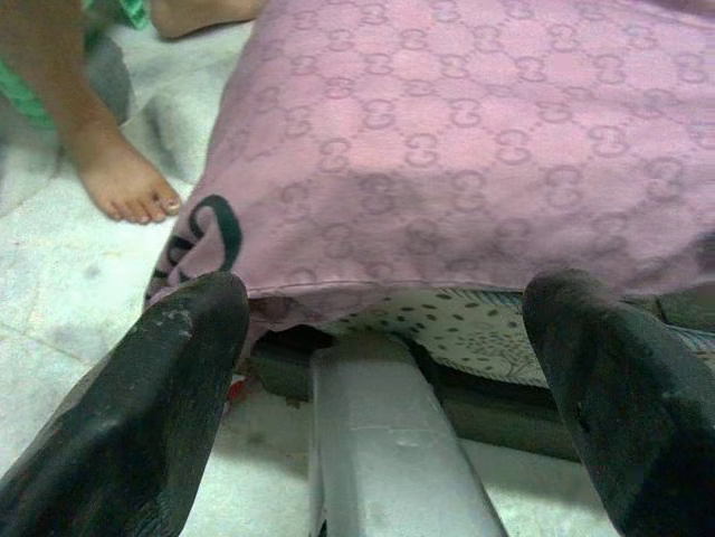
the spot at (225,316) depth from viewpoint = 9 cm.
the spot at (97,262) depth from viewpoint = 65 cm.
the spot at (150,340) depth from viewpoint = 7 cm.
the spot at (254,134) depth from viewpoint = 18 cm.
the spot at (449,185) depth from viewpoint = 17 cm.
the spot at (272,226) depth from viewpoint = 17 cm.
